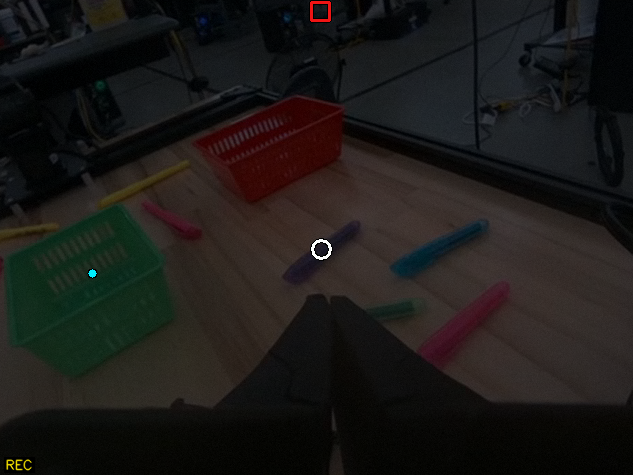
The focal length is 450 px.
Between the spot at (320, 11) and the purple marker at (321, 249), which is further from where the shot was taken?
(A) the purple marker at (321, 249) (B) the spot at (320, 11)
B
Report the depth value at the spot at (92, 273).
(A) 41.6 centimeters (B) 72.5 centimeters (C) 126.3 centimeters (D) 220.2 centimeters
A
